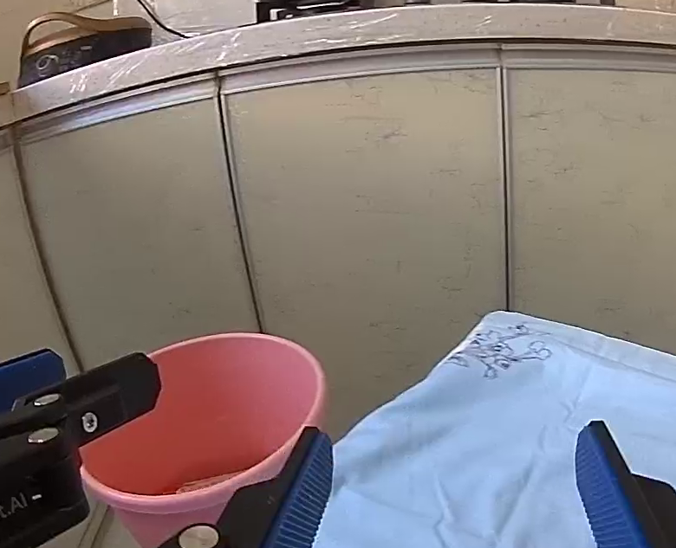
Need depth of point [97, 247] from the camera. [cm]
Approximately 82cm.
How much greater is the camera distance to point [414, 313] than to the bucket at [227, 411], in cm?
Close to 30cm.
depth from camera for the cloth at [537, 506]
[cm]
28cm or so.
